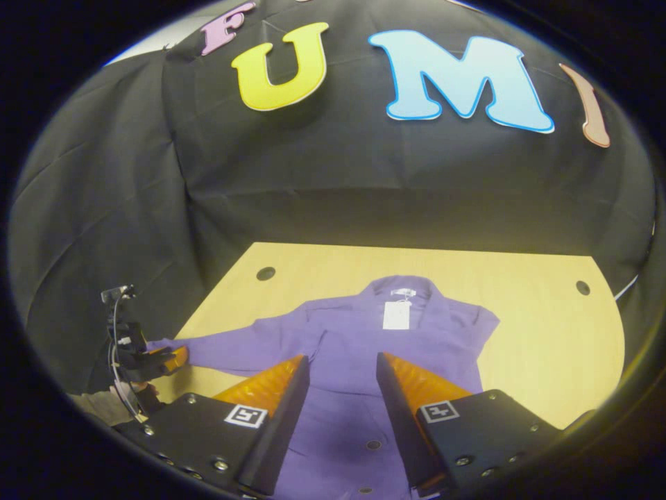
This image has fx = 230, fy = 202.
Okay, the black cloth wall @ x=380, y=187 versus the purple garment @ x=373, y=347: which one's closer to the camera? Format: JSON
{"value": "purple garment"}

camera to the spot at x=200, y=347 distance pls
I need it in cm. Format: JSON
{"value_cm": 37.2}

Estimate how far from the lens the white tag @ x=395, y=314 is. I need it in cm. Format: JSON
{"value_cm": 40.0}

